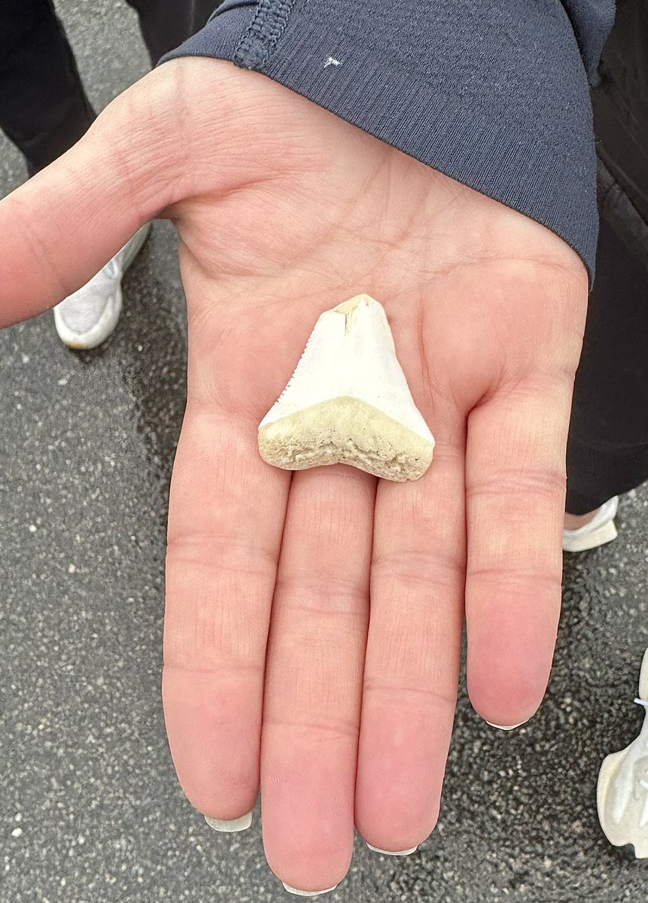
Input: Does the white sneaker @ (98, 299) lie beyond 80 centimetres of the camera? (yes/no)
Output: yes
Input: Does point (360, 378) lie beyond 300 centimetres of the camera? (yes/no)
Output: no
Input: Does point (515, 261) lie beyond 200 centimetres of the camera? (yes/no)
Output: no
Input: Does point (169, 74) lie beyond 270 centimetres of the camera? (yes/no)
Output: no
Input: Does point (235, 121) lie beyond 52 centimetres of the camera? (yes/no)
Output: yes
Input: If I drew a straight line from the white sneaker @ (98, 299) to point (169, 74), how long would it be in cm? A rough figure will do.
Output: 59 centimetres
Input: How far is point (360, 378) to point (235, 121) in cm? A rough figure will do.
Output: 26 centimetres
